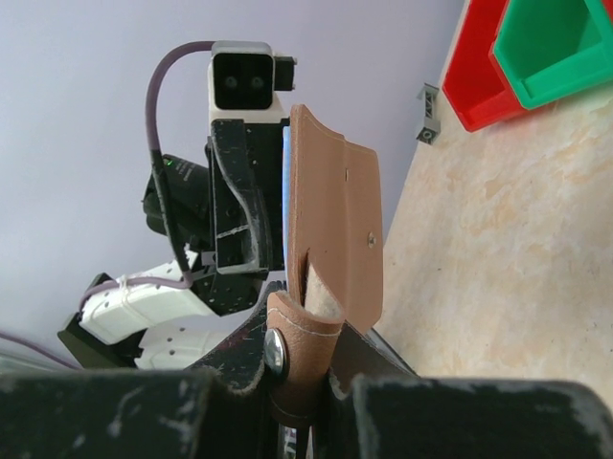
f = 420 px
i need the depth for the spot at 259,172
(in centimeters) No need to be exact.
approximately 28 cm

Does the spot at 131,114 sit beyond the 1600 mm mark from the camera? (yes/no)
no

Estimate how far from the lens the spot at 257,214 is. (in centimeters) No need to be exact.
approximately 22 cm

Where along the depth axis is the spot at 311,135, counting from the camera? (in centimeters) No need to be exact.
approximately 13 cm

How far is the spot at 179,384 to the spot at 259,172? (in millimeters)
approximately 250 mm

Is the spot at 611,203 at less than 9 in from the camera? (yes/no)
no

